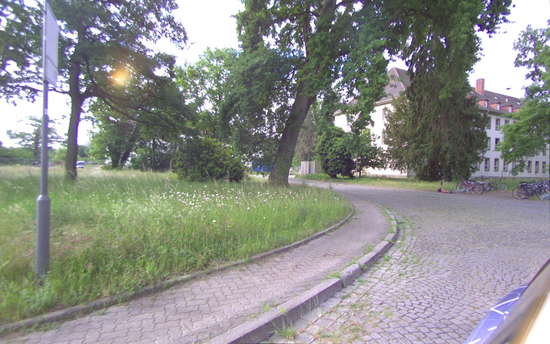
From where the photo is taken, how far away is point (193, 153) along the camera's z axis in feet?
73.1

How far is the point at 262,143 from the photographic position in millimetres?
20184

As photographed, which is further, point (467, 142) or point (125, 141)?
point (125, 141)

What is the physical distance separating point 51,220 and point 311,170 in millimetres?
42551

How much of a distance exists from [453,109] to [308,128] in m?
18.4

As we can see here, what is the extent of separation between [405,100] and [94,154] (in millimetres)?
42308

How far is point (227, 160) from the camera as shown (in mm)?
24153

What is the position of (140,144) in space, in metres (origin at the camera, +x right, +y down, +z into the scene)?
(-18.34, -3.33, 39.81)

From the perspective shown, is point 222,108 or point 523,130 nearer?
point 222,108

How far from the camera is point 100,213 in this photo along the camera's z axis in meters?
4.56

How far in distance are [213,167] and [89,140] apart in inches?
933

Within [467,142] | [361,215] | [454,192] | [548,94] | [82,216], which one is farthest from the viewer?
[548,94]

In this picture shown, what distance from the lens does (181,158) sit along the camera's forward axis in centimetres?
2355

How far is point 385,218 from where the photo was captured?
898 centimetres

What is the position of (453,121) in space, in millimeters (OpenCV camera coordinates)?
(16509, -4162, 25784)

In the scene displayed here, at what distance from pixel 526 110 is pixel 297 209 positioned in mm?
38687

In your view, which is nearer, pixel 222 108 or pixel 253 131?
pixel 222 108

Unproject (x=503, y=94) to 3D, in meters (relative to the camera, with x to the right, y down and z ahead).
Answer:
(52.01, -16.09, 63.75)

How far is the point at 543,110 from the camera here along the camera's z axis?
31476mm

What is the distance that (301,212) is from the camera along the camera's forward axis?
276 inches

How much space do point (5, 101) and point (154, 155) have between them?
25000mm

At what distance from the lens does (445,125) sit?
2730 cm

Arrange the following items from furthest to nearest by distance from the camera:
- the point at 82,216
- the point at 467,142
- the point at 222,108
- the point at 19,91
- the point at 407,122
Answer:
the point at 407,122
the point at 467,142
the point at 19,91
the point at 222,108
the point at 82,216
